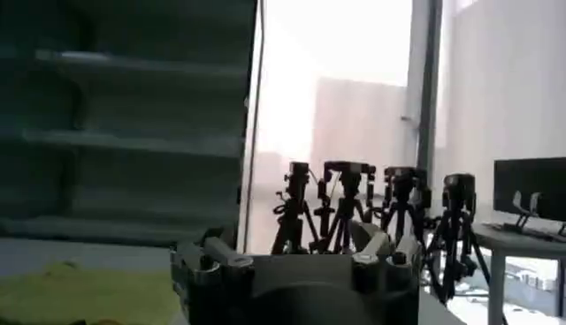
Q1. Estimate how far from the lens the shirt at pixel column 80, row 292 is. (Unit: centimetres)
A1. 47.6

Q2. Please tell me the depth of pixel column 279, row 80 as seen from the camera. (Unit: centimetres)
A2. 174.4

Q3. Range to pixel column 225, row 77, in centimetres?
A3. 123.5

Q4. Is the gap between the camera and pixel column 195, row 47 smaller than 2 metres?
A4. yes

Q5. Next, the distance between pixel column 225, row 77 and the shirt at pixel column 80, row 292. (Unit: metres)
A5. 0.963

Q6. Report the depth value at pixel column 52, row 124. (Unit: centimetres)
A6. 135.9

